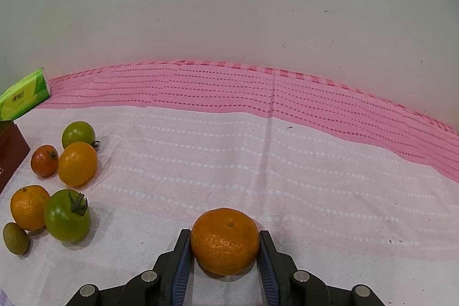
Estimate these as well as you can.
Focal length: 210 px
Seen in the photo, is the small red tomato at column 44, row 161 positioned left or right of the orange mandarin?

left

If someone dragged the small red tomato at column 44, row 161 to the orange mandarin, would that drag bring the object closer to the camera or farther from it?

closer

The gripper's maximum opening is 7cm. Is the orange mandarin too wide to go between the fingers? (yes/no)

no

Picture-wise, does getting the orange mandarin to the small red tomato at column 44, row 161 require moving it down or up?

up

